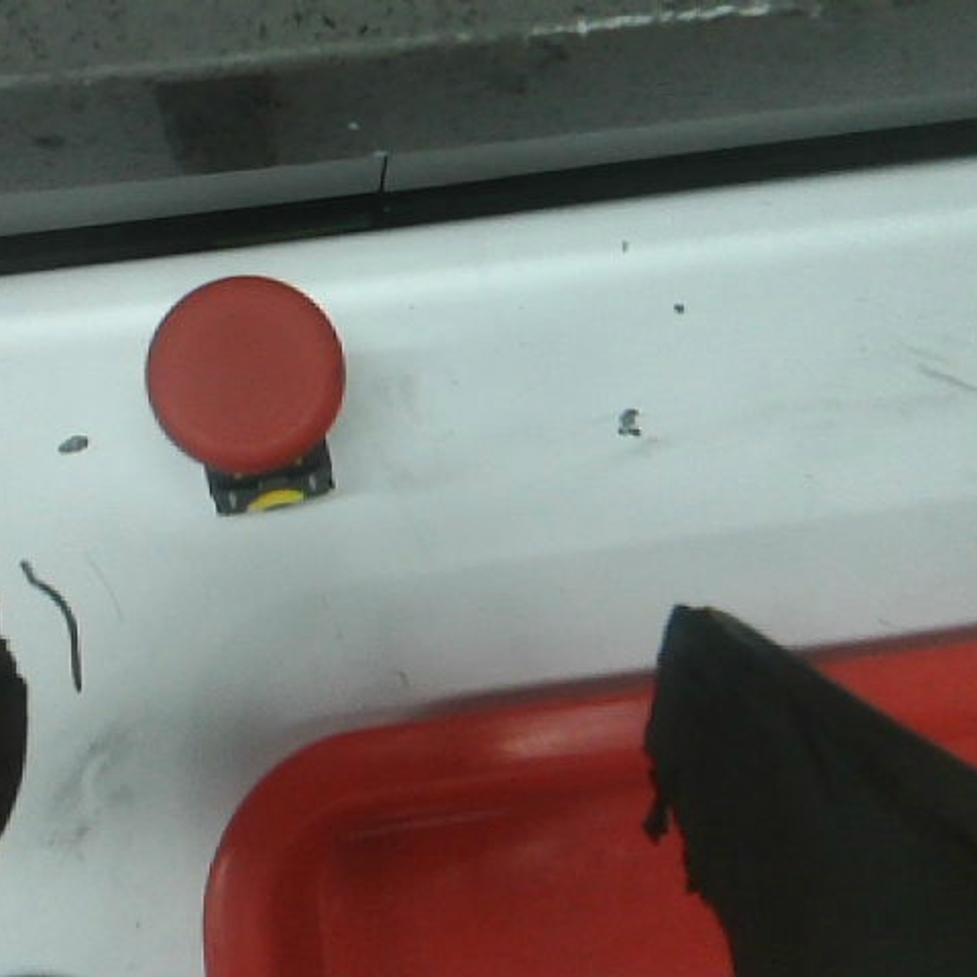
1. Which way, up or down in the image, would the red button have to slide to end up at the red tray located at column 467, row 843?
Down
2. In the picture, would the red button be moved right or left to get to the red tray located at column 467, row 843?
Right
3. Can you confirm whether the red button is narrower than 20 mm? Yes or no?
No
